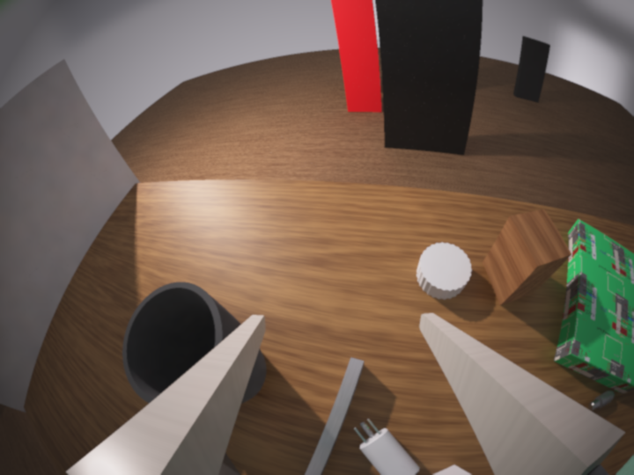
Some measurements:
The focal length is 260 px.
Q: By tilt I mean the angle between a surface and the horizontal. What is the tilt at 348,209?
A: ~0°
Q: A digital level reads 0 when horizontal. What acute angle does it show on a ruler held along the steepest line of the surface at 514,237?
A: ~90°
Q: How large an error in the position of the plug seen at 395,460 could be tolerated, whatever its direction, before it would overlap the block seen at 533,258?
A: ~16.7 cm
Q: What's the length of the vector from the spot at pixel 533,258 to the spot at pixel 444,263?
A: ~9.3 cm
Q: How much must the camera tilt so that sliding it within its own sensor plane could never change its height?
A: ~38°
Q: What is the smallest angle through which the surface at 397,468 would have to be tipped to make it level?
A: ~0°
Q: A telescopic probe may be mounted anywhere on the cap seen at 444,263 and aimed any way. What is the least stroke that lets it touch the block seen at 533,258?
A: ~2.7 cm
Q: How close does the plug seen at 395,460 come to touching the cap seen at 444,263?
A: ~13.3 cm
